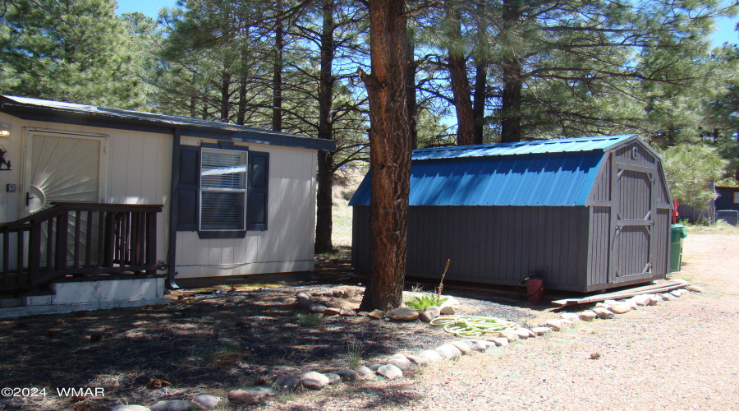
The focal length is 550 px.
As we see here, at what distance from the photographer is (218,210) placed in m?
8.19

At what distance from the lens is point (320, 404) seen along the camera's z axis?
3482 millimetres

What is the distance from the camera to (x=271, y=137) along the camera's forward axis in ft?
28.1

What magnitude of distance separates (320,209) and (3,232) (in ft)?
25.4

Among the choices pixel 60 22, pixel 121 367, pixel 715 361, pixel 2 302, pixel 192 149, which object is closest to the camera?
pixel 121 367

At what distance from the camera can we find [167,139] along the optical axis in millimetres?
7672

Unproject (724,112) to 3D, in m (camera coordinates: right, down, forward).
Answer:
(17.35, -4.55, 26.97)

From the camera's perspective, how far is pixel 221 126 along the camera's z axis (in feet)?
27.5

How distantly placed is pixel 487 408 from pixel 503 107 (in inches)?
377

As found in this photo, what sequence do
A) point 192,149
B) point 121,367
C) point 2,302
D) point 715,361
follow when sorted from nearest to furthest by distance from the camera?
point 121,367
point 715,361
point 2,302
point 192,149

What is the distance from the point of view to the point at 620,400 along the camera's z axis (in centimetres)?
371

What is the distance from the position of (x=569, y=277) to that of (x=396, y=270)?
9.22ft

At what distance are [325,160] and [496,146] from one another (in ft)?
15.2

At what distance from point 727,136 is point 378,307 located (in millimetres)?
32014

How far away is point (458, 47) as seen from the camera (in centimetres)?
801

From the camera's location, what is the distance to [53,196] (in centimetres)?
688

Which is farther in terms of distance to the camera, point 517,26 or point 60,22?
point 60,22

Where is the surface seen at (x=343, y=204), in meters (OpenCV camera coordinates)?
(-1.54, -0.07, 32.91)

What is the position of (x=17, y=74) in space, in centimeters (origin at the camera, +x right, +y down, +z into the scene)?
(-901, -335, 1413)

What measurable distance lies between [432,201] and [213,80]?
741cm

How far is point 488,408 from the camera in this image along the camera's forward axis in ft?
11.5

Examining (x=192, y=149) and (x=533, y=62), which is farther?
(x=533, y=62)
